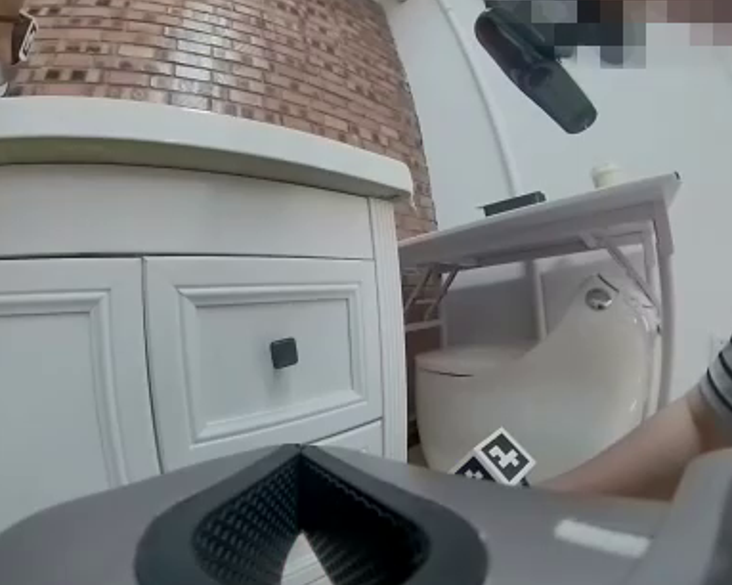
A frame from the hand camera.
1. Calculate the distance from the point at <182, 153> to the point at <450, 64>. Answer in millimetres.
1650
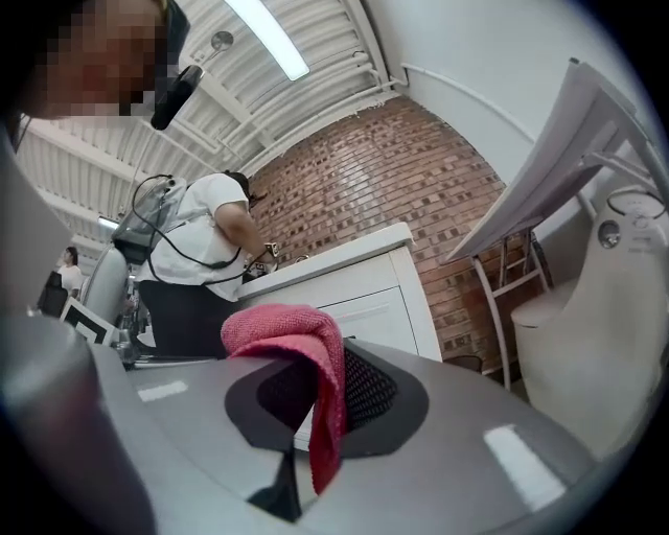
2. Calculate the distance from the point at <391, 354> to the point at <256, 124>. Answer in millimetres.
2513
